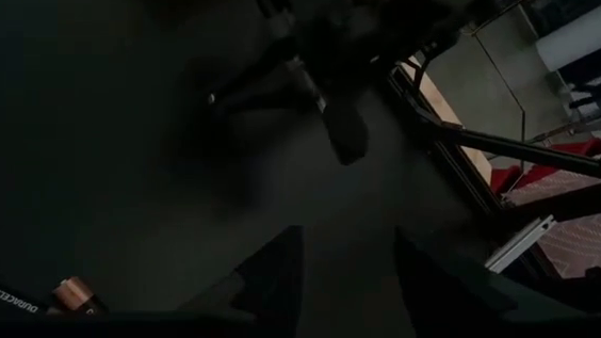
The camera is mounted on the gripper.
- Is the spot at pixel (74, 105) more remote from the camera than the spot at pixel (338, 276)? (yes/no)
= no
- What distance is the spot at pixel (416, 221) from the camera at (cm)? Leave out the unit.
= 47
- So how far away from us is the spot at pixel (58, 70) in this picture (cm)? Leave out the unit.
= 26
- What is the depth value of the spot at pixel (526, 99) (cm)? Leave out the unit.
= 372
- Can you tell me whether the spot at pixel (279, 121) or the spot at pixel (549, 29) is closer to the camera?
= spot at pixel (279, 121)
